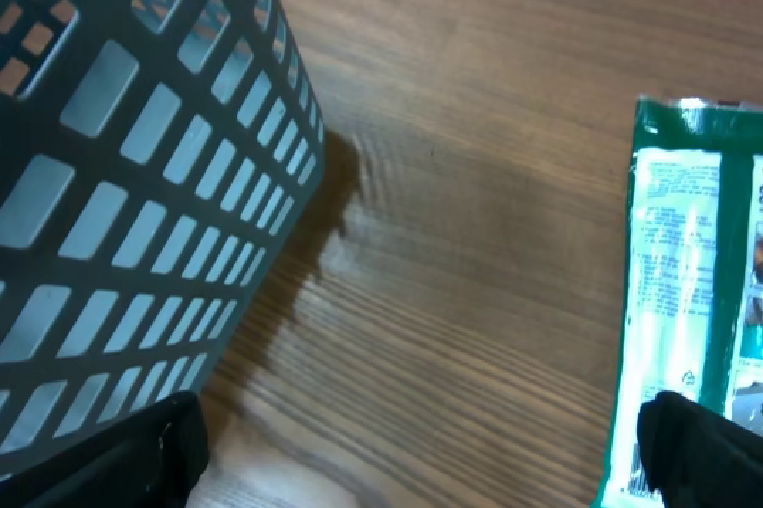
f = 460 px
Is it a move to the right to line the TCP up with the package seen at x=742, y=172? Yep
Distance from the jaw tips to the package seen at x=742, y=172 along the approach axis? About 8.8 in
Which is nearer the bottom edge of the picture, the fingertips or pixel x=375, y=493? Pixel x=375, y=493
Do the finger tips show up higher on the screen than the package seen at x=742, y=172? Nope
